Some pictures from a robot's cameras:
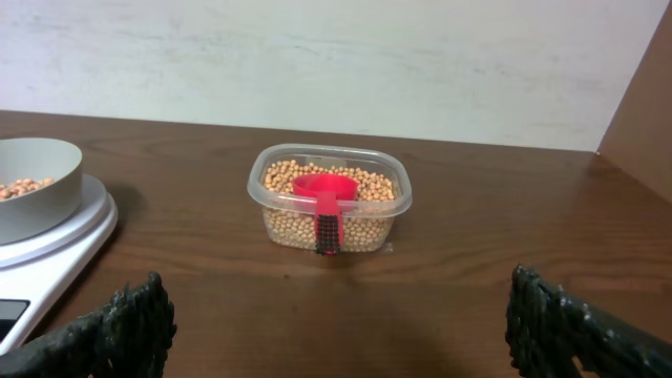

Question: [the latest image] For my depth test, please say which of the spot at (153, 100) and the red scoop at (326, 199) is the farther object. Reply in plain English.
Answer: My answer is the spot at (153, 100).

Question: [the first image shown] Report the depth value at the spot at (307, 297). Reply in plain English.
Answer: Its depth is about 303 mm.

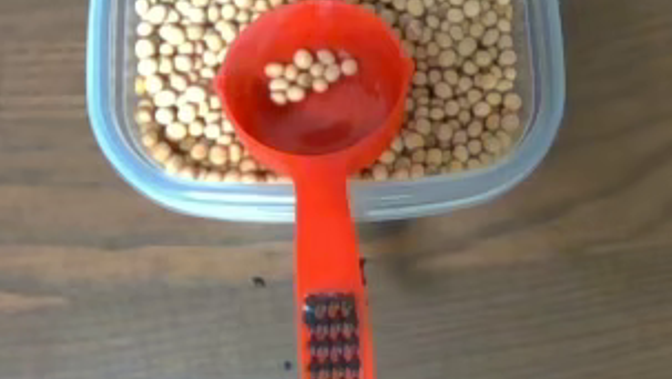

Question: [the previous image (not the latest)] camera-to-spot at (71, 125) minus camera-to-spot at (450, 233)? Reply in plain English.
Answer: by 177 mm

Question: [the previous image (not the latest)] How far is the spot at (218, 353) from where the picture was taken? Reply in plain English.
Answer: Estimated at 253 mm.

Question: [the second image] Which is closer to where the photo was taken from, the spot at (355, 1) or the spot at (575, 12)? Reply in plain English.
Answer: Closer: the spot at (355, 1)

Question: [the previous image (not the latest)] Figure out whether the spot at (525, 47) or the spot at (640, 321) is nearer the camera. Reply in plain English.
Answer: The spot at (640, 321).

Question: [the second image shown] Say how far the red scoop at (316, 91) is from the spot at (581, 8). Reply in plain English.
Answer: My estimate is 141 mm.

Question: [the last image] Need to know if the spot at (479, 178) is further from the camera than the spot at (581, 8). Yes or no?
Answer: No.

